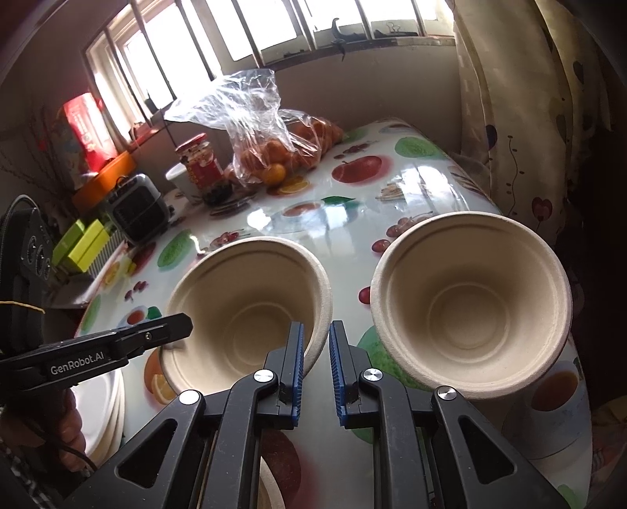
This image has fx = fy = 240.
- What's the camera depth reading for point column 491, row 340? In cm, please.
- Roughly 12.9 cm.
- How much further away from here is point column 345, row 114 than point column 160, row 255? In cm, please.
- Around 13.4 cm, I think.
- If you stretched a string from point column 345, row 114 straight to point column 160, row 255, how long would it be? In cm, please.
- The distance is about 51.0 cm.
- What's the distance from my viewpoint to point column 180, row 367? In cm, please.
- Approximately 13.5 cm.
